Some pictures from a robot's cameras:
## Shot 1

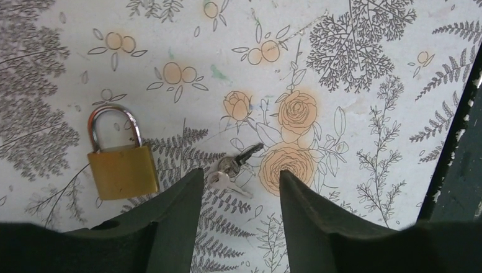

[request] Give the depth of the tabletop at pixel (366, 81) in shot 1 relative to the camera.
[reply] 17.3 cm
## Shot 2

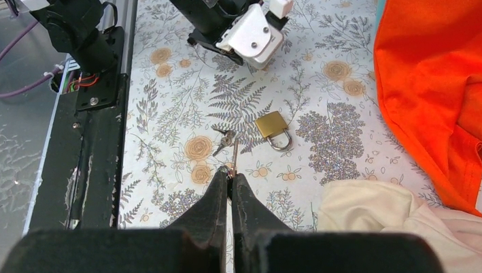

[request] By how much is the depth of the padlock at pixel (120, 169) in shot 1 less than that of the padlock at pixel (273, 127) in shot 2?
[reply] 23.7 cm
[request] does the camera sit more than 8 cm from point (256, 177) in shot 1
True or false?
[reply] True
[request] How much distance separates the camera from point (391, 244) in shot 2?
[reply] 3.3 cm
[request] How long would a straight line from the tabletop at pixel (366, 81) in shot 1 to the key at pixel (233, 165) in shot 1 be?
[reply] 10.4 cm
